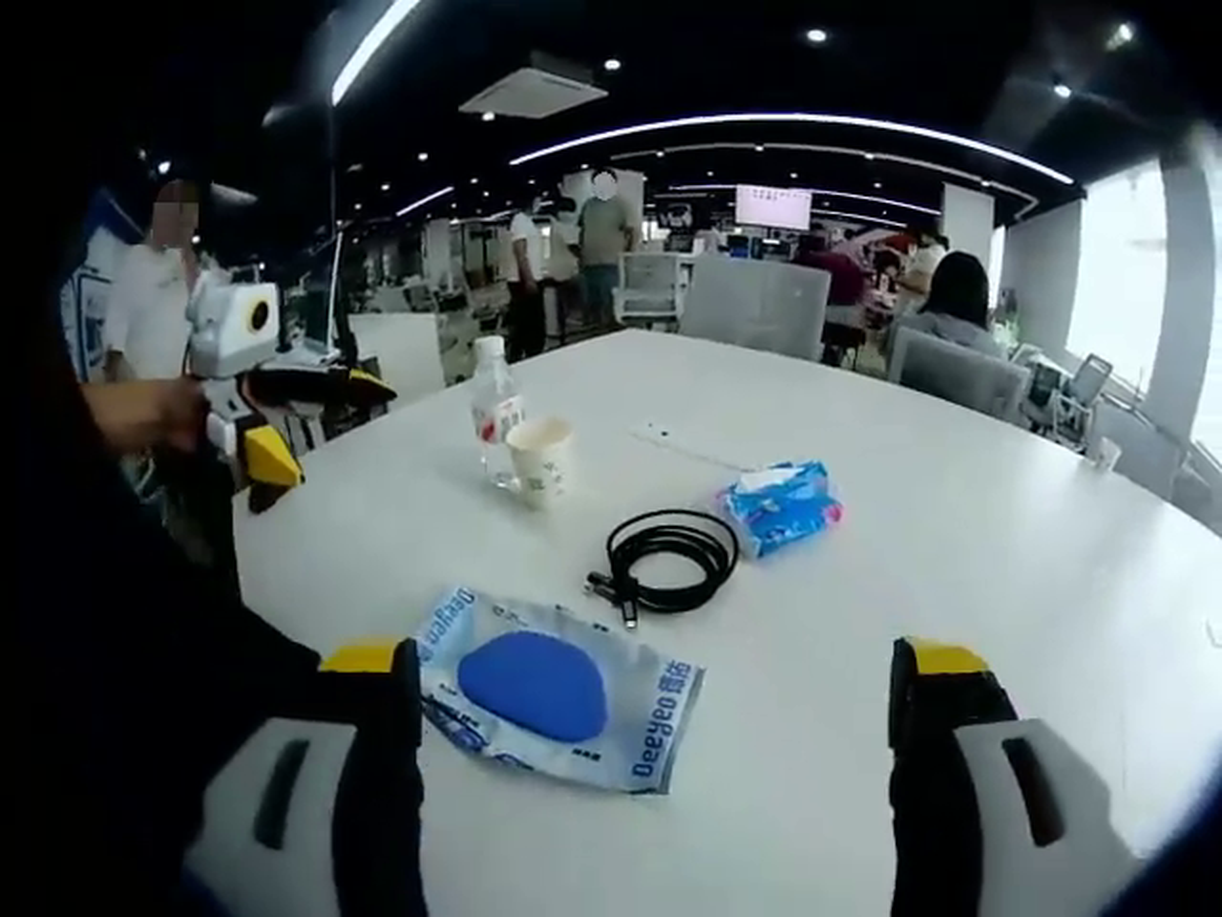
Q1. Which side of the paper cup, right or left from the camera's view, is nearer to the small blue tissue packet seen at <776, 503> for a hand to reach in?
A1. right

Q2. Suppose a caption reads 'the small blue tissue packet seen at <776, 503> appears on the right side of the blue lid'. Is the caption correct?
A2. yes

